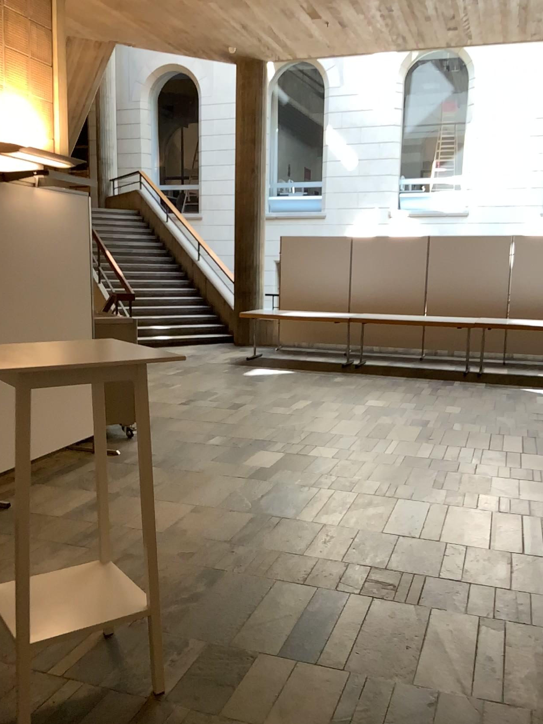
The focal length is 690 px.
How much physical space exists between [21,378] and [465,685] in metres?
1.86

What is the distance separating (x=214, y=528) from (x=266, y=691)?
150 cm

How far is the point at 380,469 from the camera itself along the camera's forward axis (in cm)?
493

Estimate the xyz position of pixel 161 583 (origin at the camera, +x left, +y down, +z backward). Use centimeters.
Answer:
(51, 103, -322)

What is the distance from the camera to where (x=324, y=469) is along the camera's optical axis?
489 centimetres

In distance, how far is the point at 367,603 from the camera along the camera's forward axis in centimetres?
307

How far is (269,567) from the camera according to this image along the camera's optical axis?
3.42 metres

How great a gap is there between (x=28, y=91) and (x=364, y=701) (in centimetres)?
437

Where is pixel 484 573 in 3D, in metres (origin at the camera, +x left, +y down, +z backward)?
(-1.03, 1.02, -3.37)

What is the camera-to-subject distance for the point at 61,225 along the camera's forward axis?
4.85 m

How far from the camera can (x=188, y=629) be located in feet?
9.27

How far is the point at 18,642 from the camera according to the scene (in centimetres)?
217

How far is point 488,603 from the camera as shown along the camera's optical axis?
10.1 ft

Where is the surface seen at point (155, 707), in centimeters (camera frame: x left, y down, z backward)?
(39, 115, -231)

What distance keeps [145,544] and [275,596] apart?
807 millimetres

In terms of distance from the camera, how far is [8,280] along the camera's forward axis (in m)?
4.31

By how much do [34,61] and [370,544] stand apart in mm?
3940
